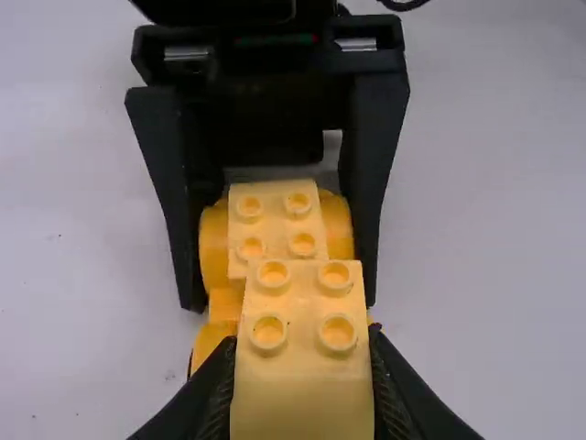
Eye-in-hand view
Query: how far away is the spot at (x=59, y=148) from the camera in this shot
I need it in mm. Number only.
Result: 196
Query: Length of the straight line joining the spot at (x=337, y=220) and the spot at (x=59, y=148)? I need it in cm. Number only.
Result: 16.8
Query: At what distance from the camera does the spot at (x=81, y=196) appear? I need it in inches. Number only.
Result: 7.0
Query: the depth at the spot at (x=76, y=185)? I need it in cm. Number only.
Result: 18.1
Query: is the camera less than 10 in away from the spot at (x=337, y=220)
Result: Yes
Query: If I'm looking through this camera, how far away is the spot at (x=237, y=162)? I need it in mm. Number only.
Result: 175
